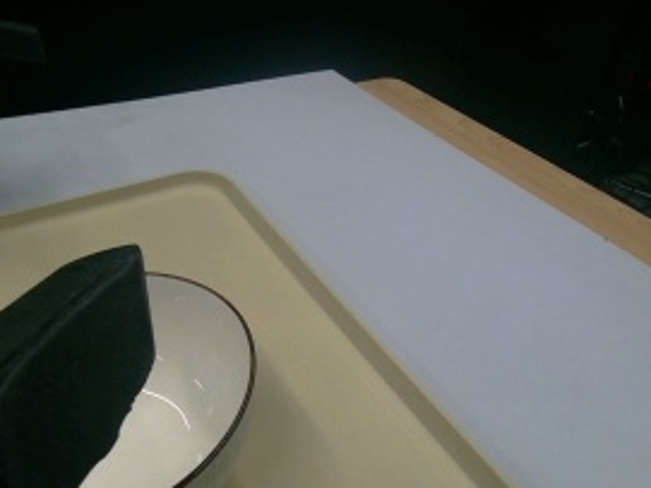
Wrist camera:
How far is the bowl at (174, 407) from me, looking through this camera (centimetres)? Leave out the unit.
26.0

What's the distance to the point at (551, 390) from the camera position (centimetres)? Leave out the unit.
27.8

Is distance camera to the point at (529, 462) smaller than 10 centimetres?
No.

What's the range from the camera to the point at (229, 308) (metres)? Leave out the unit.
0.230

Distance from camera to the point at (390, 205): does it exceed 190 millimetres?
Yes.

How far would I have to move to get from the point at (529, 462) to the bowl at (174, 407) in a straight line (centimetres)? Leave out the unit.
17.3

